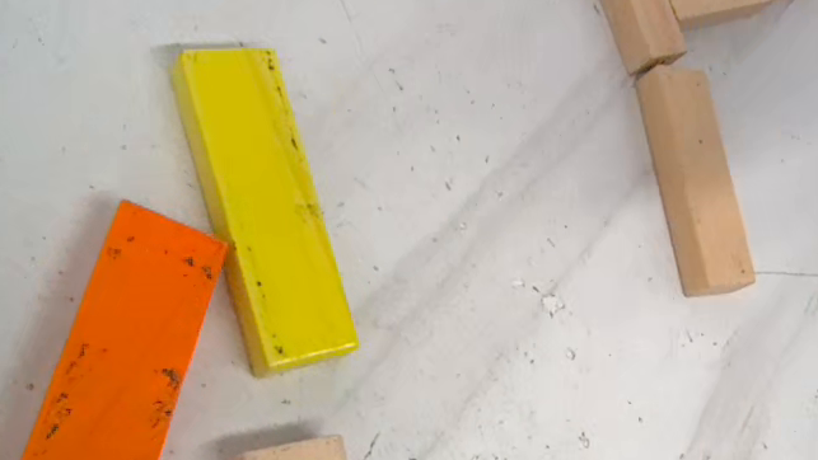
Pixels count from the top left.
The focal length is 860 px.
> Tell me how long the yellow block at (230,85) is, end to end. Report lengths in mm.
~88 mm
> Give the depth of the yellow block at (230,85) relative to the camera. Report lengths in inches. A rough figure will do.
~10 in
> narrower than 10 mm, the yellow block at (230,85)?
No
